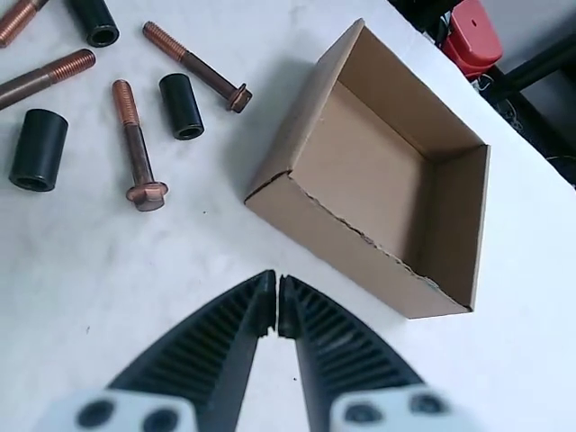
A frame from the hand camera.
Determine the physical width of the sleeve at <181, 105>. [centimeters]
~1.6 cm
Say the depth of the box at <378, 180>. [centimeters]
~31.4 cm
